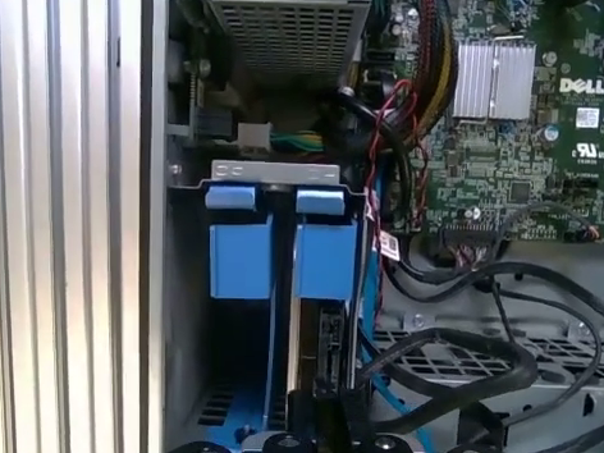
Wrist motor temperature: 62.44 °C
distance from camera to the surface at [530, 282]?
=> 32.7 cm
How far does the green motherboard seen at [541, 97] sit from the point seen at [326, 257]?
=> 20.5 cm
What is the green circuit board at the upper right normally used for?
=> Connecting and controlling computer components
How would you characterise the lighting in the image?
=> Uneven, with dark shadows inside the bay
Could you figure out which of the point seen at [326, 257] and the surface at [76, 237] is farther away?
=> the surface at [76, 237]
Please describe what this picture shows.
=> The picture shows the inside of an open computer case, with a green circuit board, blue plastic parts in a bay, a perforated metal box and numerous cables.
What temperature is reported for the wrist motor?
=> 62.44 °C
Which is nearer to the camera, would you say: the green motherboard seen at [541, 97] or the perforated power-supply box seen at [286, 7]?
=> the perforated power-supply box
